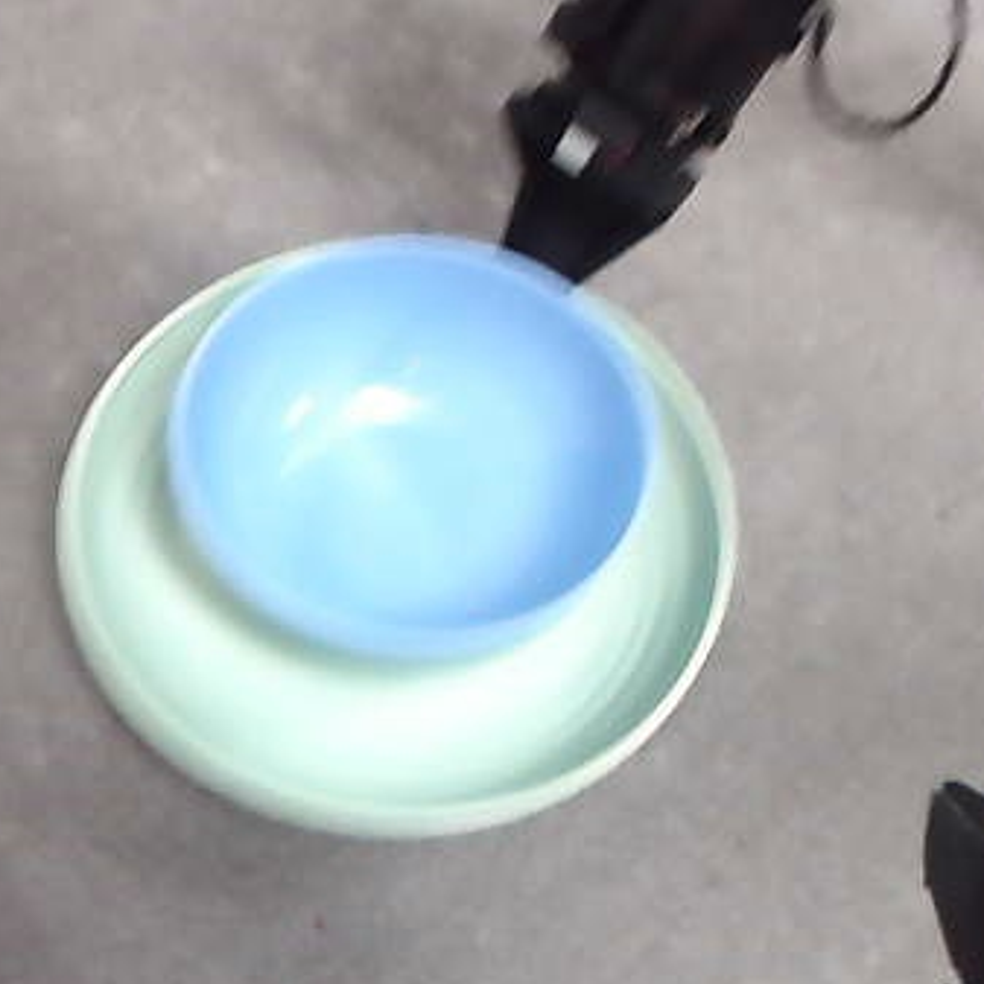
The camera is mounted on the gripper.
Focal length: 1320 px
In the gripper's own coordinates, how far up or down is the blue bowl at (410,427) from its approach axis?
You'd move 0.064 meters down.

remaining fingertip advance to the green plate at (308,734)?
I'd say 0.230 meters.

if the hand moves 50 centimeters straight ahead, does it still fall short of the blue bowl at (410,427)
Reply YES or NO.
NO

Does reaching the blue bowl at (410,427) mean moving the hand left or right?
Looks like left.

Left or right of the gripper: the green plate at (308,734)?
Pretty sure it's left.

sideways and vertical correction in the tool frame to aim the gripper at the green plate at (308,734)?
You'd move 0.040 meters left and 0.124 meters down.

